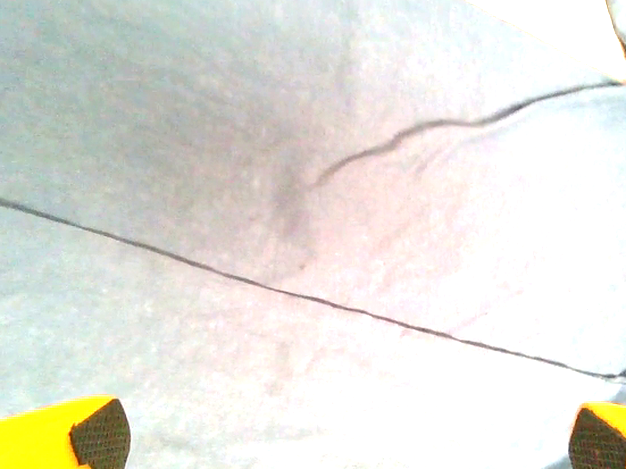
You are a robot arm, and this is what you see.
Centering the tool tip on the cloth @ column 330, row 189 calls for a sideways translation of 1 cm left.
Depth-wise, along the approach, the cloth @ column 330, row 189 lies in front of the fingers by 15 cm.
